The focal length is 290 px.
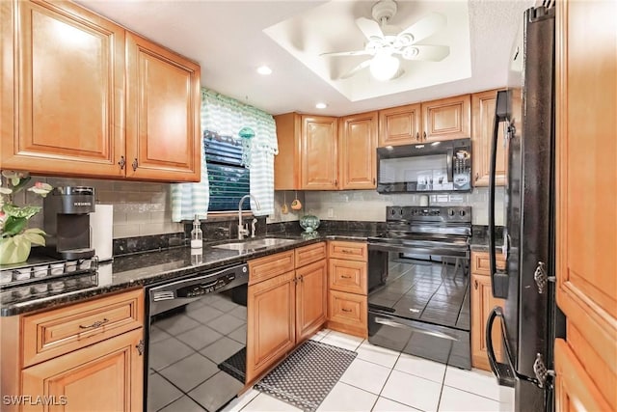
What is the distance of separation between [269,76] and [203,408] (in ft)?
7.20

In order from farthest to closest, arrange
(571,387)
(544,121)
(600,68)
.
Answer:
1. (544,121)
2. (571,387)
3. (600,68)

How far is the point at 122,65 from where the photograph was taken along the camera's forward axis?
1538 mm

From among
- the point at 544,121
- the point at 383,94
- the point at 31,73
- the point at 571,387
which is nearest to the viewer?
the point at 571,387

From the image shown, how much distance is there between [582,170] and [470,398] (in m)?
1.93

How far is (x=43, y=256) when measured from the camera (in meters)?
1.37

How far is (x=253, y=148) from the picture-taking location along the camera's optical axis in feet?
9.57

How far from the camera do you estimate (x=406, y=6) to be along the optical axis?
179 cm

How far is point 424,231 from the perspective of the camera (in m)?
2.83

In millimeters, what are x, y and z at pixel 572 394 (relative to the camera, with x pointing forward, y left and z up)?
(565, -519, -370)

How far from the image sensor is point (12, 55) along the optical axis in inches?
46.4

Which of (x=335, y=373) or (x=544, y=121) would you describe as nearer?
(x=544, y=121)

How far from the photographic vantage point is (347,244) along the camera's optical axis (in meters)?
2.71

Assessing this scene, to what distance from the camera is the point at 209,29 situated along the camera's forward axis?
1565 mm

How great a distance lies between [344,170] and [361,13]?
1.53 m

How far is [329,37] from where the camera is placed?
210cm

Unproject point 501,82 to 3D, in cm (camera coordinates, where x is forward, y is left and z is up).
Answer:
(229, -154, 98)

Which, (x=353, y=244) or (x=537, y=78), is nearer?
(x=537, y=78)

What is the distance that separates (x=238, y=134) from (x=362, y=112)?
133 cm

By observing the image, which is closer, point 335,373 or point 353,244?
point 335,373

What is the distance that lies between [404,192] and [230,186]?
5.49ft

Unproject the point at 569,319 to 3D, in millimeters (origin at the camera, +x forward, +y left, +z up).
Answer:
(633, -575, -251)

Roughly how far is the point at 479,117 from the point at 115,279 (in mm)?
2882
